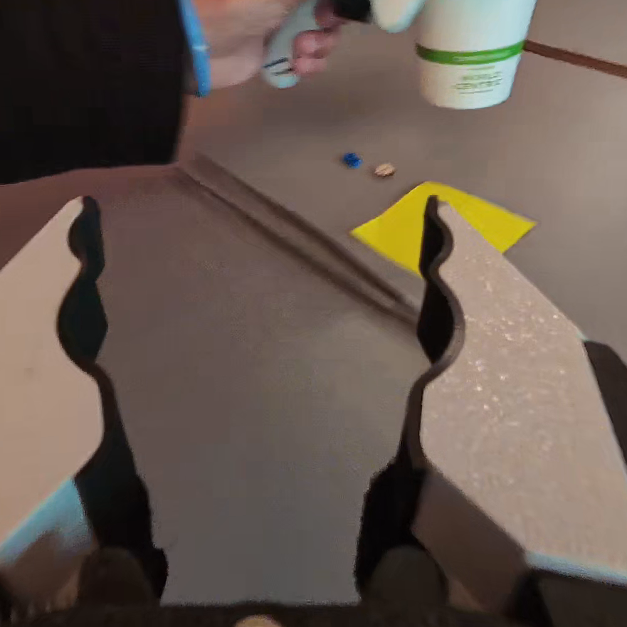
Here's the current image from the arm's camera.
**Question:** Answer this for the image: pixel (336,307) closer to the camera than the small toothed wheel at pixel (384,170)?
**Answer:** Yes.

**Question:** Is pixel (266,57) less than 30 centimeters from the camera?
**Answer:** No.

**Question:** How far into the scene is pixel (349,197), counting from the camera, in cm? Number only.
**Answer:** 39.3

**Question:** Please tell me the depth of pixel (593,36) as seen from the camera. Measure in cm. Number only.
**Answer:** 52.4

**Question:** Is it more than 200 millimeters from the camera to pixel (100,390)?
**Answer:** No.

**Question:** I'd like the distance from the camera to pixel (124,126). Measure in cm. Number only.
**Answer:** 31.9

